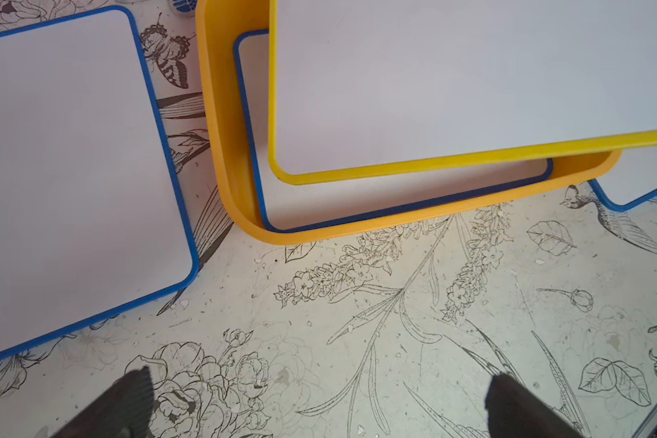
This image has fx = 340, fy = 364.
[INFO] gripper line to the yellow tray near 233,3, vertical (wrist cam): up by 95 mm
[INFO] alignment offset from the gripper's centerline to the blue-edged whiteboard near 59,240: left by 232 mm, then down by 83 mm
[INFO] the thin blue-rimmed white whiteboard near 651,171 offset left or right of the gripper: right by 352 mm
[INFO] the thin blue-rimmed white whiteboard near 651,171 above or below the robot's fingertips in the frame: above
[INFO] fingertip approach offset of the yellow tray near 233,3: 313 mm
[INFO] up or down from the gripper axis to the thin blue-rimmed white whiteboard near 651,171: down
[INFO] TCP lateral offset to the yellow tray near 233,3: left by 84 mm
